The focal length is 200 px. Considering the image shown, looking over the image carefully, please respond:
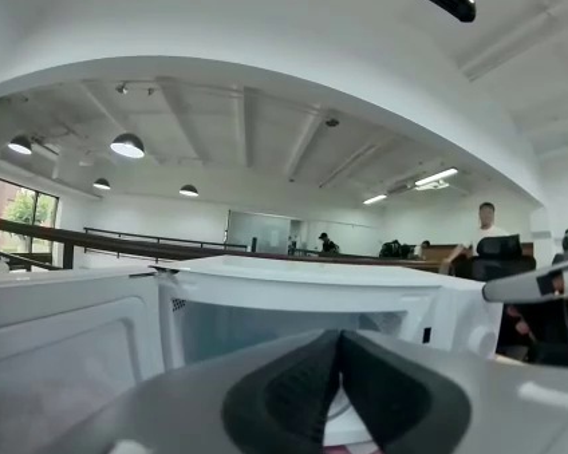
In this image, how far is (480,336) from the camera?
15.5 cm

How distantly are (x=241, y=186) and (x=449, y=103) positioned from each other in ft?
17.22

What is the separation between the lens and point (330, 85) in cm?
126.7

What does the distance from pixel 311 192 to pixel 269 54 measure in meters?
5.01

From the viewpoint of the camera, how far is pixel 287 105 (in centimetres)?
352.7

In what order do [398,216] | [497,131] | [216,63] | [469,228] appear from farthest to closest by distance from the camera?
[398,216]
[469,228]
[497,131]
[216,63]

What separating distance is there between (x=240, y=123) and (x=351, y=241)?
13.217ft

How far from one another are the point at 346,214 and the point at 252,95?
3.83 m

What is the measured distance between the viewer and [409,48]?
1.47 meters

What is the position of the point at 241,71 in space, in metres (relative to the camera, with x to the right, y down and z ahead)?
(-0.340, -1.070, 1.238)

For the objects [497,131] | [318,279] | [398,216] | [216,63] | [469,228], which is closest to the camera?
[318,279]

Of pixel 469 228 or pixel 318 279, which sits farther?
pixel 469 228

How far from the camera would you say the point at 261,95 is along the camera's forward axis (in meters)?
3.38

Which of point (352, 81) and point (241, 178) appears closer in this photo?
point (352, 81)

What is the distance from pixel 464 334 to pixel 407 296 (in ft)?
0.29

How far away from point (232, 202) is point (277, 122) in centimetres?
258.9

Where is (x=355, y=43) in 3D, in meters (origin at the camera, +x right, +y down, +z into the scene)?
(0.541, -1.650, 1.357)

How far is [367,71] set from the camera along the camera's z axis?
52.96 inches

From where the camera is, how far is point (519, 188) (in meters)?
1.75

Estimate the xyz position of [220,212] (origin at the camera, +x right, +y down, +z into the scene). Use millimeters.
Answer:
(-1794, -410, 5766)

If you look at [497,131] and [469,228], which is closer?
[497,131]

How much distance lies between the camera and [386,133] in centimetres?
337.1

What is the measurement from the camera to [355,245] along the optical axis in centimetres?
531.0
